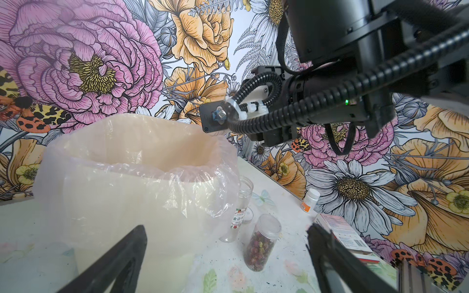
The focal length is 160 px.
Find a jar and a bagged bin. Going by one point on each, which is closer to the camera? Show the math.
Jar: pixel (267, 228), depth ≈ 36.7 cm
Bagged bin: pixel (134, 170), depth ≈ 18.1 cm
Depths: 18.1 < 36.7
Answer: bagged bin
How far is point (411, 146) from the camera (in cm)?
53.8
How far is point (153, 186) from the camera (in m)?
0.184
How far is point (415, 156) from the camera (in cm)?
53.4
